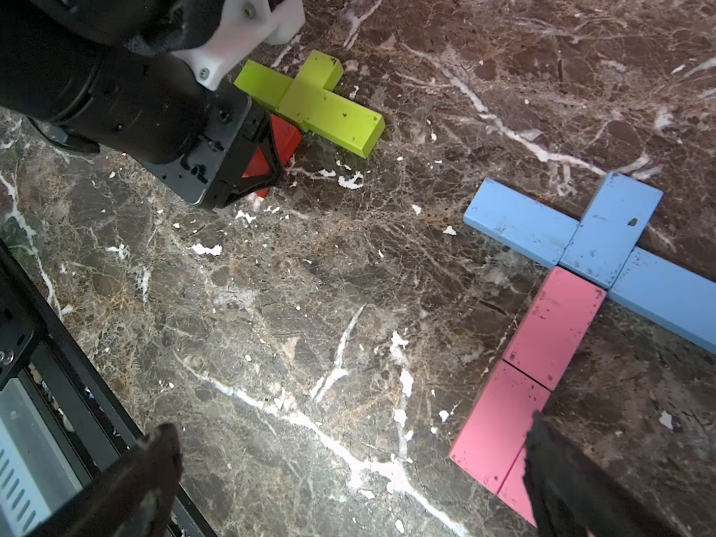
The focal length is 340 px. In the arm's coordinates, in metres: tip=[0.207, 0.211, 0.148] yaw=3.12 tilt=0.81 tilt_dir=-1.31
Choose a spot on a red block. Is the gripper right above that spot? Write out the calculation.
Red block: pixel (288, 136)
Spot straight below the gripper: (412, 395)
Gap right in the picture: about -0.090 m
Gap up in the picture: about 0.183 m
Picture right, in the arm's axes = (cos(yaw), sin(yaw)) = (cos(3.12), sin(3.12)) = (-1.000, 0.022)
Picture up, in the arm's axes = (-sin(yaw), cos(yaw)) = (-0.022, -1.000)
Move = gap right * picture right + gap up * picture up = -0.090 * (-1.000, 0.022) + 0.183 * (-0.022, -1.000) = (0.086, -0.185) m
Goal = tip + move = (0.207, 0.211) + (0.086, -0.185) = (0.293, 0.026) m
Length of the move = sqrt(0.086^2 + (-0.185)^2) = 0.204 m
Lined up (within 0.02 m)? 0.204 >= 0.02, so no
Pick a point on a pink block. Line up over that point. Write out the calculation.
Pink block: pixel (543, 346)
Spot straight below the gripper: (412, 395)
Gap right in the picture: about 0.076 m
Gap up in the picture: about 0.028 m
Picture right, in the arm's axes = (cos(yaw), sin(yaw)) = (cos(3.12), sin(3.12)) = (-1.000, 0.022)
Picture up, in the arm's axes = (-sin(yaw), cos(yaw)) = (-0.022, -1.000)
Move = gap right * picture right + gap up * picture up = 0.076 * (-1.000, 0.022) + 0.028 * (-0.022, -1.000) = (-0.077, -0.026) m
Goal = tip + move = (0.207, 0.211) + (-0.077, -0.026) = (0.130, 0.185) m
Length of the move = sqrt((-0.077)^2 + (-0.026)^2) = 0.081 m
Lined up to begin with (within 0.02 m)? 0.081 >= 0.02, so no
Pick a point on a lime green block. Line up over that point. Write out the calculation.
Lime green block: pixel (260, 81)
Spot straight below the gripper: (412, 395)
Gap right in the picture: about -0.119 m
Gap up in the picture: about 0.240 m
Picture right, in the arm's axes = (cos(yaw), sin(yaw)) = (cos(3.12), sin(3.12)) = (-1.000, 0.022)
Picture up, in the arm's axes = (-sin(yaw), cos(yaw)) = (-0.022, -1.000)
Move = gap right * picture right + gap up * picture up = -0.119 * (-1.000, 0.022) + 0.240 * (-0.022, -1.000) = (0.114, -0.243) m
Goal = tip + move = (0.207, 0.211) + (0.114, -0.243) = (0.321, -0.032) m
Length of the move = sqrt(0.114^2 + (-0.243)^2) = 0.268 m
Lined up to begin with (within 0.02 m)? 0.268 >= 0.02, so no
